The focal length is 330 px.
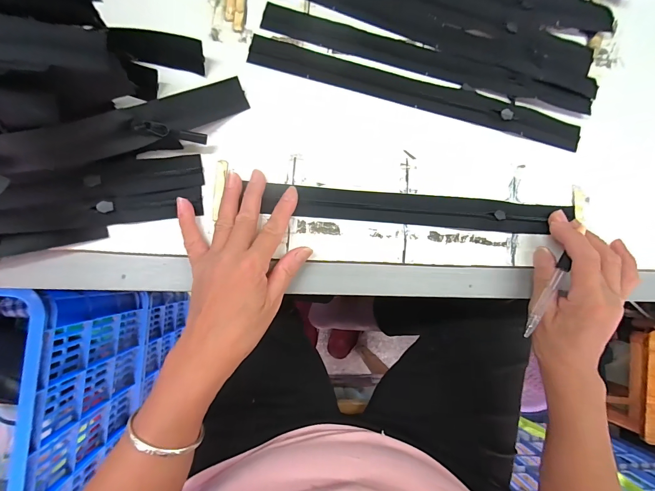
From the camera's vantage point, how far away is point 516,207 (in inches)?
13.19

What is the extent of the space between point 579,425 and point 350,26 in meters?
0.451

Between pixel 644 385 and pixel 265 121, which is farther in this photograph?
pixel 644 385

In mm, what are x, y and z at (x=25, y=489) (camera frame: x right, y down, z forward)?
(-385, 311, 417)

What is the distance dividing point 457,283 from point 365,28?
0.282m

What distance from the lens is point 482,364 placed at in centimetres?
43.0

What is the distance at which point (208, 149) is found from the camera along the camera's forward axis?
31.9 cm

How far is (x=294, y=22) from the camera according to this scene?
33.6 cm

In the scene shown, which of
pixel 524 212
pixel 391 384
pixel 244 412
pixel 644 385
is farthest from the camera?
pixel 644 385

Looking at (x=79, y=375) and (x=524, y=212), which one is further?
(x=79, y=375)

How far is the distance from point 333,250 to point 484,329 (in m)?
0.255

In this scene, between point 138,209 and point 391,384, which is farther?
point 391,384

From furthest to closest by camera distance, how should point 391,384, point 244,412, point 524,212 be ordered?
1. point 391,384
2. point 244,412
3. point 524,212

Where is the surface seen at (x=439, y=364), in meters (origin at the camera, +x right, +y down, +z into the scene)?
(0.154, 0.164, 0.449)

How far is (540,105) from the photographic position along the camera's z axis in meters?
0.339

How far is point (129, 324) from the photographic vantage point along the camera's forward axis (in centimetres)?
68.3

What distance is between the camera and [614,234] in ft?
1.554

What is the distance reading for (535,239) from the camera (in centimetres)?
33.7

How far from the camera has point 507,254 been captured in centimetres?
33.3

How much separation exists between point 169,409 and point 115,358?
46.4 cm

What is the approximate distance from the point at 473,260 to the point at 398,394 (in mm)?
240

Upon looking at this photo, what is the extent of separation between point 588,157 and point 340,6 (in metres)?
0.426

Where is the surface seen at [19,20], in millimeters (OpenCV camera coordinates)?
(-217, -159, 232)
